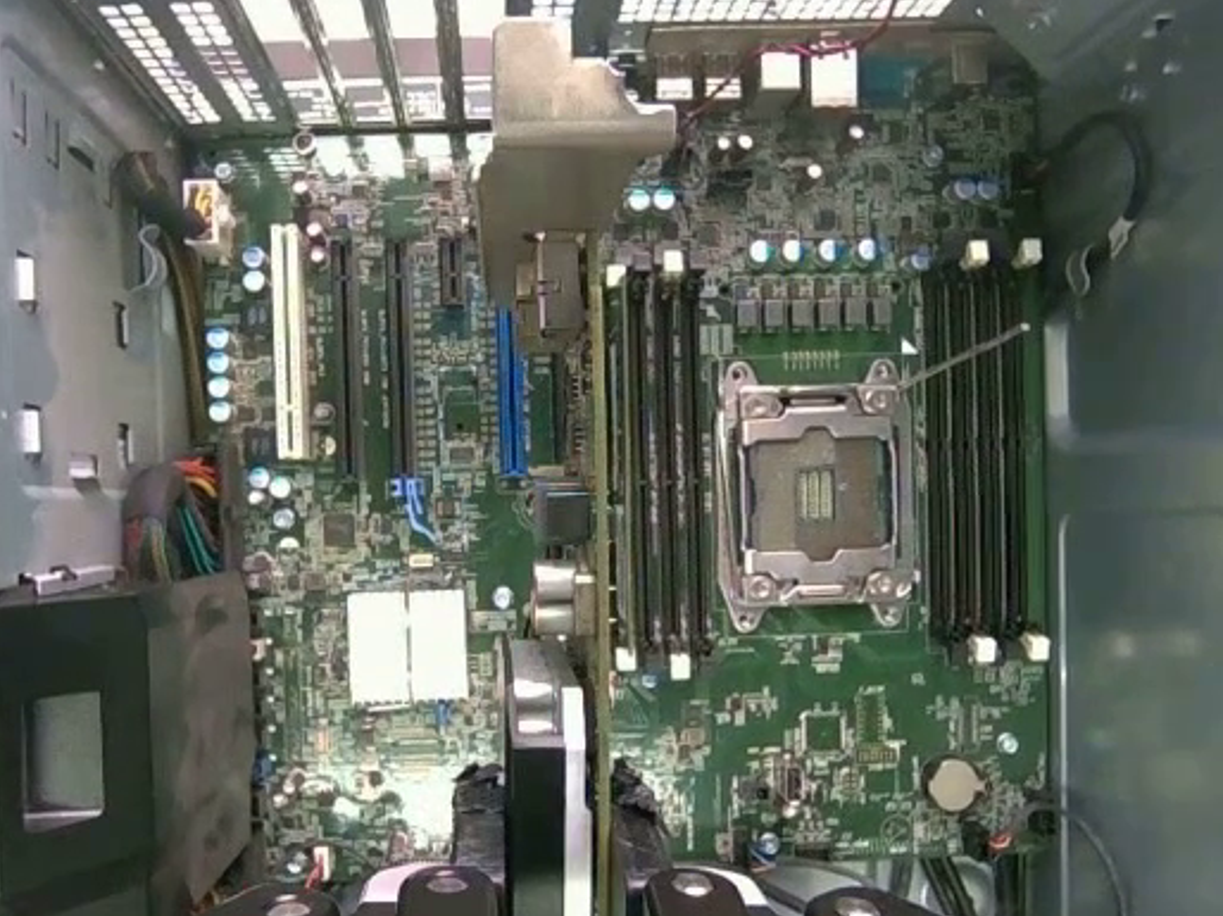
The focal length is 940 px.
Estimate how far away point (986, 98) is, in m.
0.358
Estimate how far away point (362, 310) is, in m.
0.355
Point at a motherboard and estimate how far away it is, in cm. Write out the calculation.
Location: (824, 384)
Edges: (243, 481), (1042, 453)
Span in the image = sqrt((1042 - 243)^2 + (481 - 453)^2) = 799 px
Real span ≈ 30.6 cm
Depth = focal length * real span / span in the image = 940 * 30.6 / 799 = 36.0 cm
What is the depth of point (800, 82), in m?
0.332
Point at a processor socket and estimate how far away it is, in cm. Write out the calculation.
Location: (812, 460)
Edges: (813, 387), (817, 604)
Span in the image = sqrt((817 - 813)^2 + (604 - 387)^2) = 217 px
Real span ≈ 8.3 cm
Depth = focal length * real span / span in the image = 940 * 8.3 / 217 = 36.0 cm
